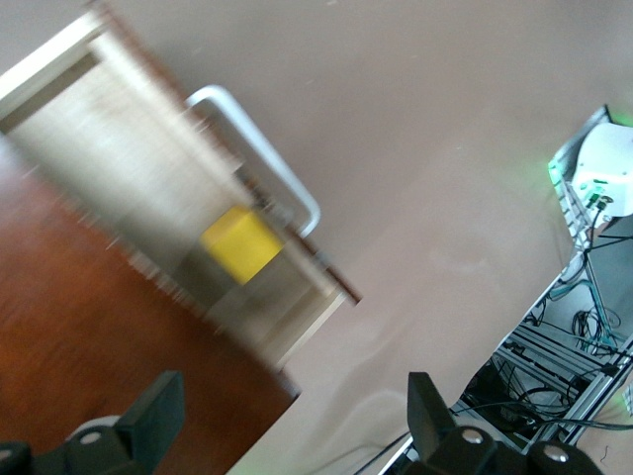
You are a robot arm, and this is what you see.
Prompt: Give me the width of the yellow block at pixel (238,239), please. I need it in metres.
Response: 0.06

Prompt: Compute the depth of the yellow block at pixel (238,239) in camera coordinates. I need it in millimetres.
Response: 354

